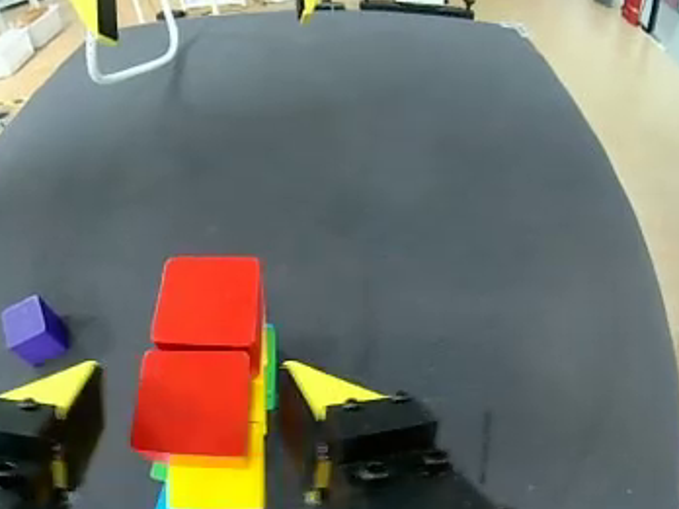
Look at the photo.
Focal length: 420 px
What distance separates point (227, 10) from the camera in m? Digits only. 2.325
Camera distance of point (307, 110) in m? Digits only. 0.367
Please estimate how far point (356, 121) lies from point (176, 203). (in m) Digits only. 0.174
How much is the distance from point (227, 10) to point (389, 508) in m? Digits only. 2.886
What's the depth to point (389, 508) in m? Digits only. 0.062
